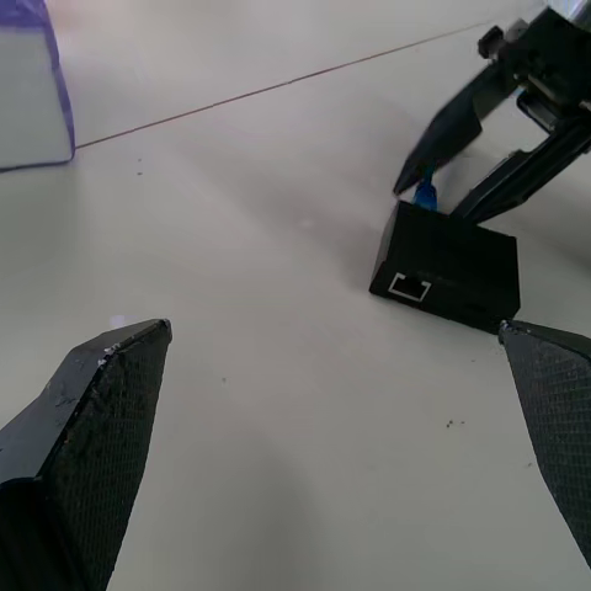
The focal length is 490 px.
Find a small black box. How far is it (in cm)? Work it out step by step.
Position in the image: (448, 267)
Edge pixels: (381, 244), (518, 290)
Size in the image = sqrt((518 - 381)^2 + (290 - 244)^2) = 145 px
True size ≈ 5.8 cm
Distance from the camera = focal length * true size / size in the image = 490 * 5.8 / 145 = 19.6 cm
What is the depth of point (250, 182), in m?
0.230
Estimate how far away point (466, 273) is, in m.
0.196
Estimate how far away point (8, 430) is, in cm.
6.4
